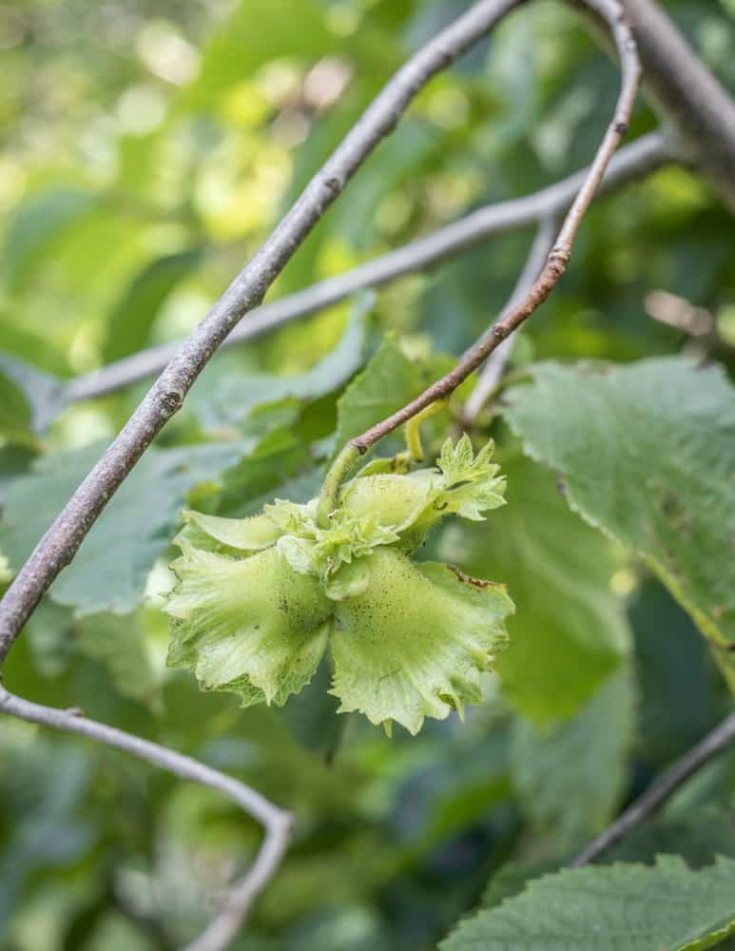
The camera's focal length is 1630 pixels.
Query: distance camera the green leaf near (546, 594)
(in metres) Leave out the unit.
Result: 0.329
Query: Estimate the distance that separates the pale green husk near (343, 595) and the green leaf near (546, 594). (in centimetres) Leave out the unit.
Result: 12.2
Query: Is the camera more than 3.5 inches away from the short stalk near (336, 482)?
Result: Yep
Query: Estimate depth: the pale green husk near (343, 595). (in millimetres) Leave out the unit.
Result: 214
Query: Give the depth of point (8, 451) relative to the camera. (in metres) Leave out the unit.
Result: 0.331
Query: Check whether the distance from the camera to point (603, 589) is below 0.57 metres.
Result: Yep
